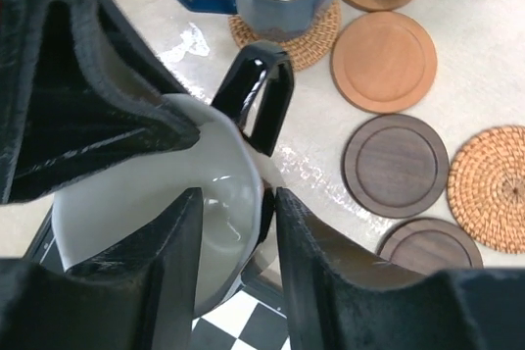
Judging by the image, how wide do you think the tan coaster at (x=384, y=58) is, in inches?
~3.6 in
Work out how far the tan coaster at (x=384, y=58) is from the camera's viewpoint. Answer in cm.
~33.5 cm
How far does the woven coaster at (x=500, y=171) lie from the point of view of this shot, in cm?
~32.6 cm
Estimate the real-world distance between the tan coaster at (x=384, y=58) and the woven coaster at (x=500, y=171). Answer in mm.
~138 mm
